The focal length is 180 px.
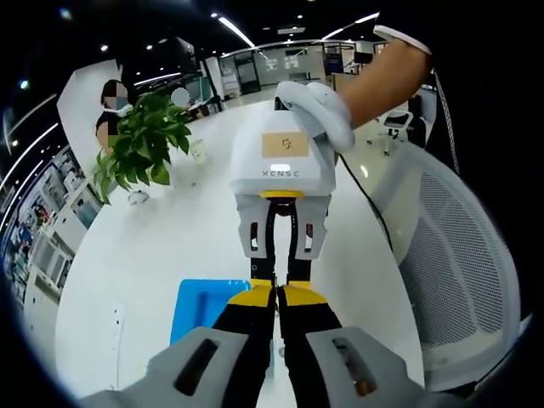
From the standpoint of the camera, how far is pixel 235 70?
436.7cm

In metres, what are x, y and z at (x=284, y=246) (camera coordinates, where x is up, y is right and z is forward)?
(-0.077, 0.015, 0.332)

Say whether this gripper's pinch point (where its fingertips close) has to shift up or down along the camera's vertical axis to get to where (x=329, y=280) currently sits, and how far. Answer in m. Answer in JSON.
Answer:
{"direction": "down", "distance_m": 0.065}

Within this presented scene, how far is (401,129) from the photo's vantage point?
1.490 metres

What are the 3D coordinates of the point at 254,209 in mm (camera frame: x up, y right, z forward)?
(-4, -19, 160)

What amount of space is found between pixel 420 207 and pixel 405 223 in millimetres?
49

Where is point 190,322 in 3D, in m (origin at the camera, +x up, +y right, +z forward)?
(-0.193, -0.141, 0.225)

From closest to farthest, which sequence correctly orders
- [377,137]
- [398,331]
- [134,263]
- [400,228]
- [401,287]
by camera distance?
[398,331], [401,287], [400,228], [134,263], [377,137]

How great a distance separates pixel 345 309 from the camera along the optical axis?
0.223m

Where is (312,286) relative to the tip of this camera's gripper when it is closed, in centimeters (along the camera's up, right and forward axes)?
(-7.3, 5.4, 14.8)

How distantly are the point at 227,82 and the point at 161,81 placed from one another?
231.0cm

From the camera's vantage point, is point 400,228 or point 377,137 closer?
point 400,228

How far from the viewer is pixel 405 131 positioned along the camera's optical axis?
164.0 cm

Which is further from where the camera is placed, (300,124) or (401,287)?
(401,287)

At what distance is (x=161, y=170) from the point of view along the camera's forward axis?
432mm

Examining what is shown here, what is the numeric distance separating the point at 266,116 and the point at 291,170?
0.128 ft

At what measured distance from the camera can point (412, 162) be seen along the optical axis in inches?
10.16

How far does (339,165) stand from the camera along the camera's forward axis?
489 mm

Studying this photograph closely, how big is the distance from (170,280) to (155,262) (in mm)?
79

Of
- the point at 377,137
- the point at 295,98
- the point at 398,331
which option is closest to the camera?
the point at 295,98

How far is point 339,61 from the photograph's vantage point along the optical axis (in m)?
4.062

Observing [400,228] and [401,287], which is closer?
[401,287]

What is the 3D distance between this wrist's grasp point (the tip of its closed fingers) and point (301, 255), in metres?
0.050

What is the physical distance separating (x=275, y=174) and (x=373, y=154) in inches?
84.27

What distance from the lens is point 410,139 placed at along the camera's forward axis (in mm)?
1624

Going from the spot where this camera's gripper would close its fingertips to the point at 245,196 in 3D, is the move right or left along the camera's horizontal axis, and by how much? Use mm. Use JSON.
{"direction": "left", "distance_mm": 31}

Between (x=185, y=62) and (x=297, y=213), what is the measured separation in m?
2.072
